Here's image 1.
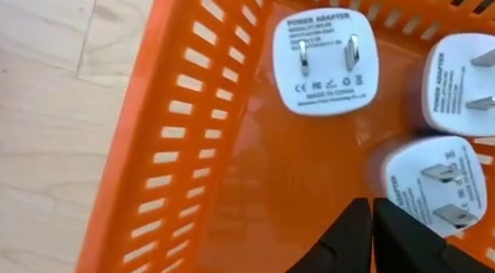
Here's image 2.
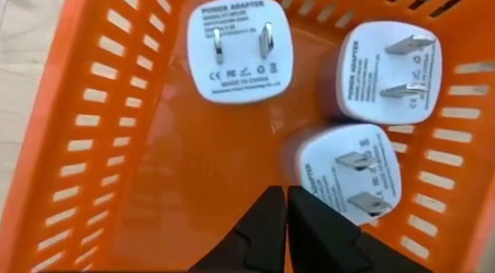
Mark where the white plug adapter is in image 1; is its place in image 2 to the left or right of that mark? left
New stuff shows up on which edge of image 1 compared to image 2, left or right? left
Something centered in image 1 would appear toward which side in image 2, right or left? left
